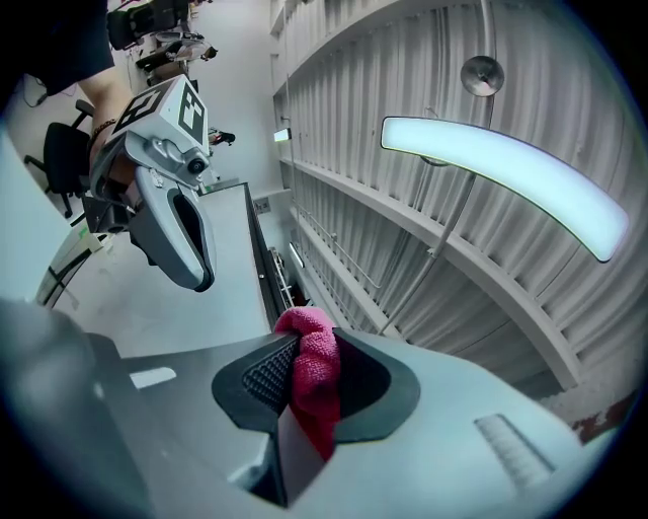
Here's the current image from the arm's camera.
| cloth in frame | 1. |
